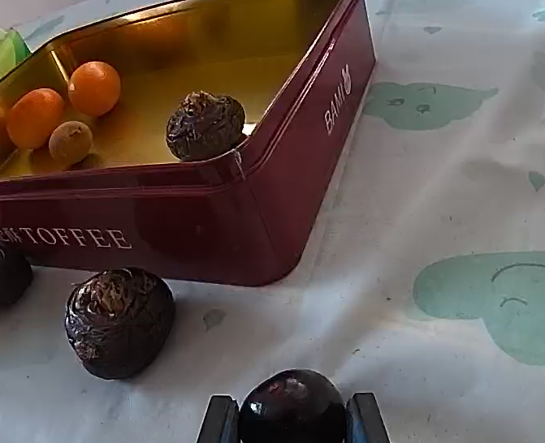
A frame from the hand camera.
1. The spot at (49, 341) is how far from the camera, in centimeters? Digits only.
17.5
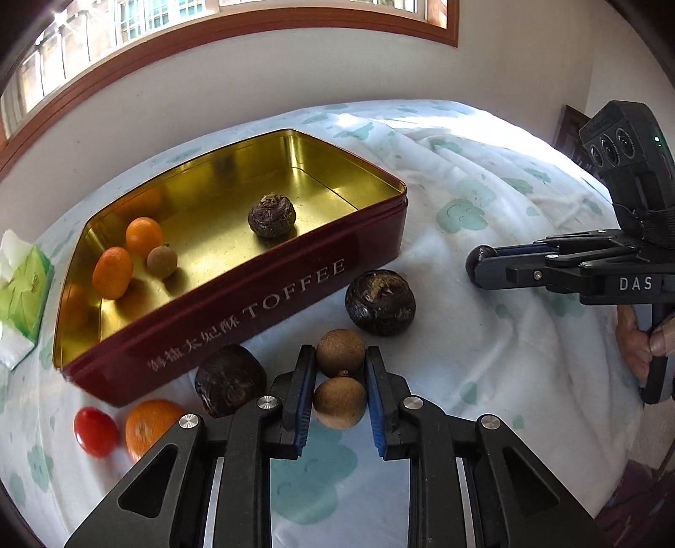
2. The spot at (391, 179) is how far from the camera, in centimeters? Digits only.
15.1
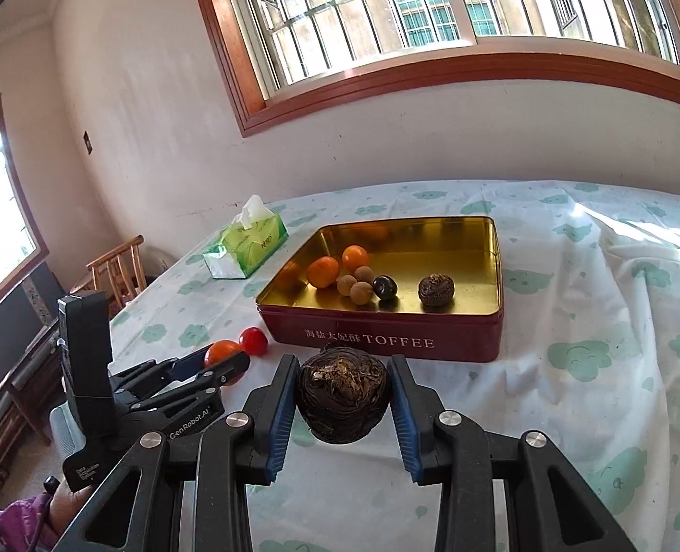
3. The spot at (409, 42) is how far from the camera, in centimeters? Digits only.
68.5
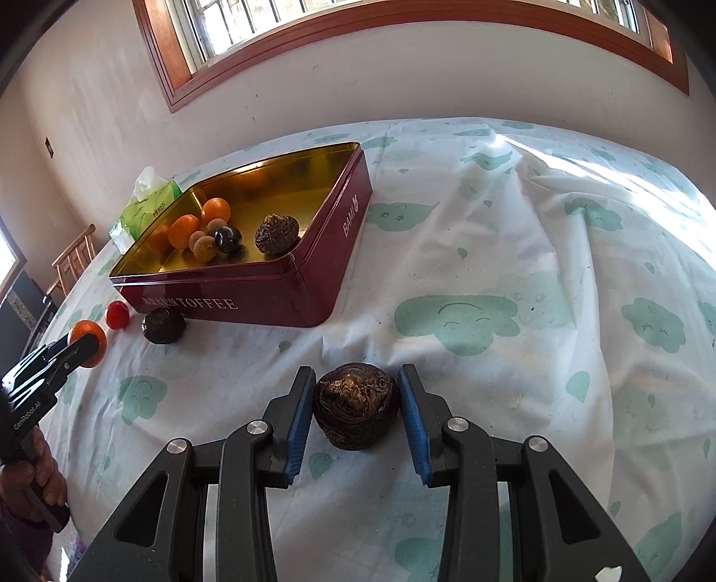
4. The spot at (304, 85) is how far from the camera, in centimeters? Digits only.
51.2
